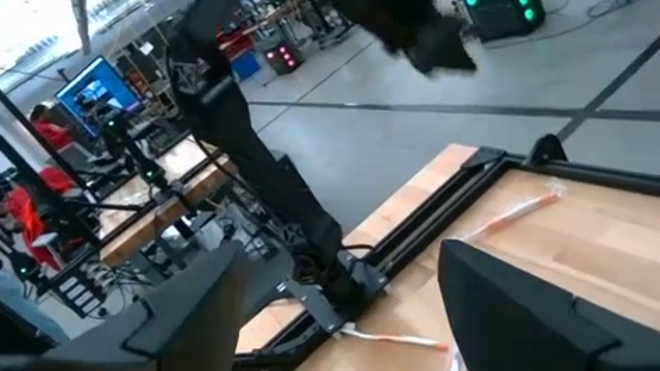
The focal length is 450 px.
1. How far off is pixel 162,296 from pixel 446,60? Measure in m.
0.41
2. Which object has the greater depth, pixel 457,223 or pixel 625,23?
pixel 625,23
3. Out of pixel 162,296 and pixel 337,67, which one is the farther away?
pixel 337,67
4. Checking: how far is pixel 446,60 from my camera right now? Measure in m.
0.43
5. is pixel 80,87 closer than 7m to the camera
yes
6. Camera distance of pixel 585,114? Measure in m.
2.29
